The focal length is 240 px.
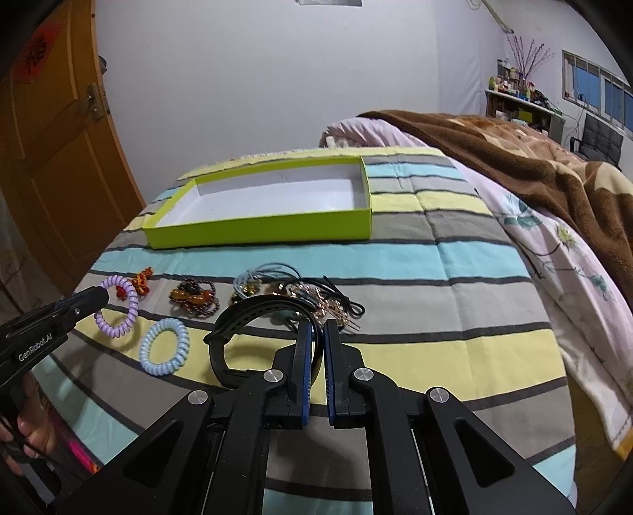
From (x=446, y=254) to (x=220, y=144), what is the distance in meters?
1.332

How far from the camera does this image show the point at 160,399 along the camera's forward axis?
13.4cm

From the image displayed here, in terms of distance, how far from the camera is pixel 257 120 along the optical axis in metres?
1.146

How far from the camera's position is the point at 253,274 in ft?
0.658

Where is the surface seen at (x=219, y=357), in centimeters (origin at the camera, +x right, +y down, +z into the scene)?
(-5.2, 5.0, 12.0)

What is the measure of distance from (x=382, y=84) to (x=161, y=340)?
1694mm

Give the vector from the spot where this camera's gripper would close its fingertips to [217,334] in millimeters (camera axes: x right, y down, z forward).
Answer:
(-56, 2, -3)

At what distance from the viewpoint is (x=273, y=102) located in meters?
1.108

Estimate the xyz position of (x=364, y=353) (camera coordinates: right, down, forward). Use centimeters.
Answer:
(3.3, 5.8, 15.2)

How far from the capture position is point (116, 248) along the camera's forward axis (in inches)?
11.93

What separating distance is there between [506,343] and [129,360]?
0.308 metres

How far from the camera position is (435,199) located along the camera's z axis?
269mm

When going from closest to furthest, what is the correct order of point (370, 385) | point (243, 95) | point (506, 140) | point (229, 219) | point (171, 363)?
point (370, 385) → point (171, 363) → point (229, 219) → point (506, 140) → point (243, 95)

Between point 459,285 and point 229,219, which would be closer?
point 459,285

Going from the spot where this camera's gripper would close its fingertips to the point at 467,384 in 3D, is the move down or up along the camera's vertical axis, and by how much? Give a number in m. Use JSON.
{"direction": "down", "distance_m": 0.039}

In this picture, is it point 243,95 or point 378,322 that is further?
point 243,95

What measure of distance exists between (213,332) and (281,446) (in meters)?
0.078

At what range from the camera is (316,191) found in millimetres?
319

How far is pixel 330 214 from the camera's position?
0.218 metres

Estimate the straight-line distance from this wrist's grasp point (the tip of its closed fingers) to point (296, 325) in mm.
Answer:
47

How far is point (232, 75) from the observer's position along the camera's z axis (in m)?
0.931

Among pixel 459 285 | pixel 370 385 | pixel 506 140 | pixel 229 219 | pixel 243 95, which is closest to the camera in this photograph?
pixel 370 385

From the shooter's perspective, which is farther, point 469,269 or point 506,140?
point 506,140

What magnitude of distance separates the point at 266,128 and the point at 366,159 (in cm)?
105.3

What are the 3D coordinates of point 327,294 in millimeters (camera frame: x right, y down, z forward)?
(10, 22, 186)

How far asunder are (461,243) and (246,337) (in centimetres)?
21.4

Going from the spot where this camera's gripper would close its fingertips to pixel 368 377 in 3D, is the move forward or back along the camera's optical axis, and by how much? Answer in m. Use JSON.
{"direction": "back", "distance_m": 0.060}
